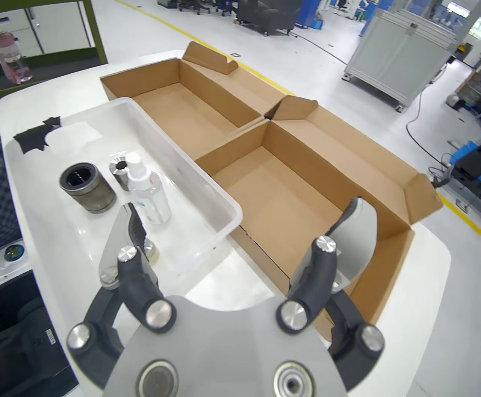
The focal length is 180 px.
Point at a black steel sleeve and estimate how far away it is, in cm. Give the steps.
Location: (88, 185)
Opposite edges: (76, 201), (101, 174)
Apparent span = √((101 - 76)² + (201 - 174)²) = 37 px
True span ≈ 5.1 cm
Distance from the camera = focal length × true span / apparent span = 180 × 5.1 / 37 = 24.8 cm
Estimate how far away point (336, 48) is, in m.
3.068
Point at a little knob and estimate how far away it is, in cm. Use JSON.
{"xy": [152, 253], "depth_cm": 25.4}
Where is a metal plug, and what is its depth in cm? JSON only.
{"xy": [120, 169], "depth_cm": 28.6}
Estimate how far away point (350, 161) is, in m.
0.387
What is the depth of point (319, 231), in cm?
32.1
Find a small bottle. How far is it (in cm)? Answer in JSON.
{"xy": [148, 191], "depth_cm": 21.6}
